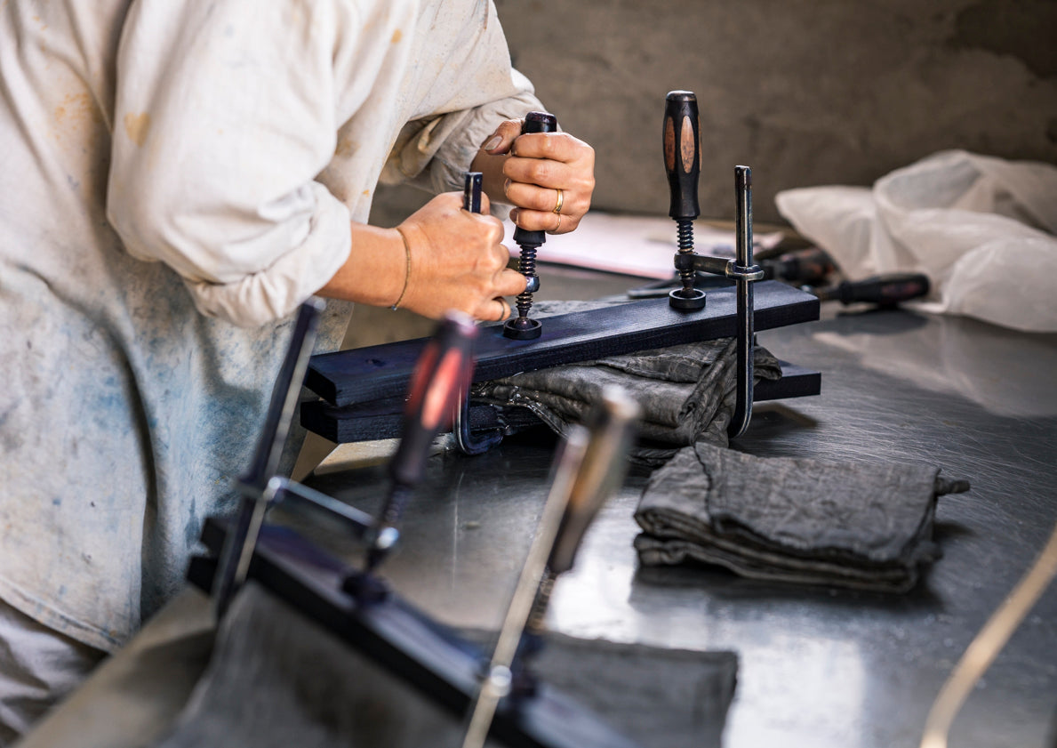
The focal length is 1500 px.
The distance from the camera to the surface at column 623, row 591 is 0.97m.
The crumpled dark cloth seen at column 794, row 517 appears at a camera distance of 0.99m.
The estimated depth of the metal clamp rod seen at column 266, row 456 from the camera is 0.83m.
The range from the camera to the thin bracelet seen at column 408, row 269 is 1.10m.
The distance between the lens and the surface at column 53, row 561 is 1.06m.
